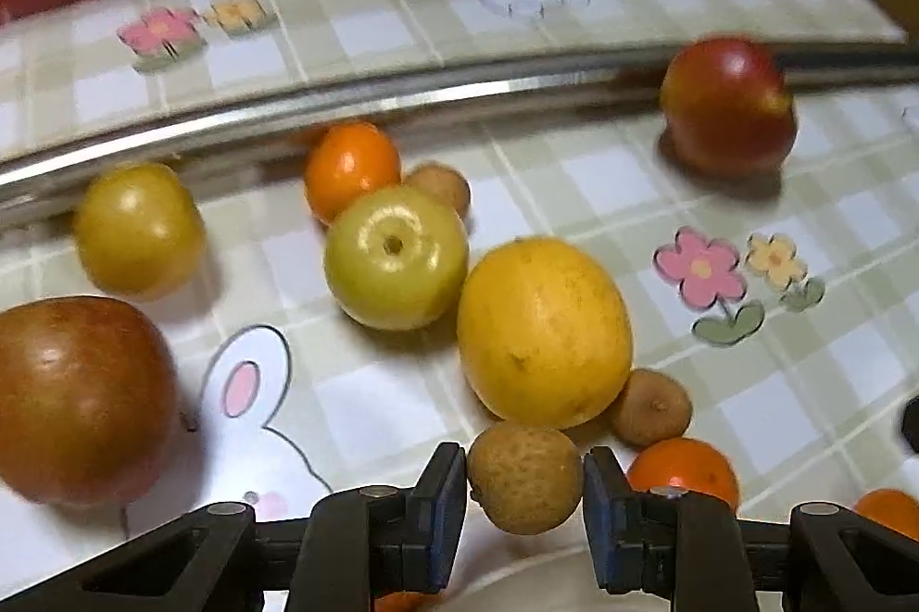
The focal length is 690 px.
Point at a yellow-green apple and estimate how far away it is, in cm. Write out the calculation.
Pixel: (396, 256)
Edge pixels: (396, 183), (396, 333)
Size in the image = 333 - 183 = 150 px
Real size ≈ 4.7 cm
Distance = focal length · real size / size in the image = 690 · 4.7 / 150 = 21.6 cm
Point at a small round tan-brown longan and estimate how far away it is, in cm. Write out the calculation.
Pixel: (525, 477)
Edge pixels: (525, 425), (525, 536)
Size in the image = 536 - 425 = 111 px
Real size ≈ 2.5 cm
Distance = focal length · real size / size in the image = 690 · 2.5 / 111 = 15.5 cm
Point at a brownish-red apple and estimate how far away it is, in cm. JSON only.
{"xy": [73, 400], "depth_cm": 14.7}
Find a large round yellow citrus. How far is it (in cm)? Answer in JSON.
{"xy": [546, 344], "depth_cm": 19.2}
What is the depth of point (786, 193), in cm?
32.1
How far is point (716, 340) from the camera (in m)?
0.27
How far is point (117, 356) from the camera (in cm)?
15.8
